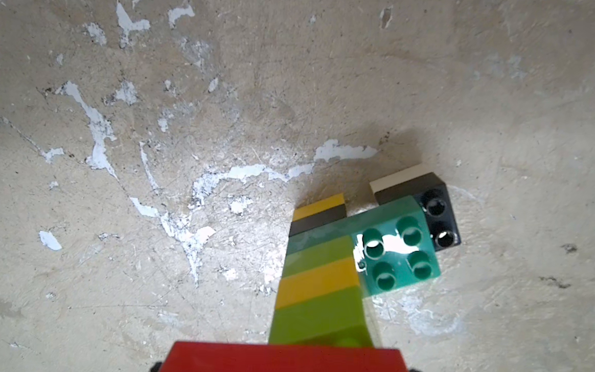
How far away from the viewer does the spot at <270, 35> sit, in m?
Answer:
0.192 meters
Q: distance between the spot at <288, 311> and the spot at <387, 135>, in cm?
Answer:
11.6 centimeters
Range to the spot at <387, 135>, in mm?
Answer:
201 millimeters
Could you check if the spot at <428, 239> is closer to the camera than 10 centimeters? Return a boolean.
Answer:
False
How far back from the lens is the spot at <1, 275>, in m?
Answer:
0.245 meters
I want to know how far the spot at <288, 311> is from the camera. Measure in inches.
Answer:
4.9 inches
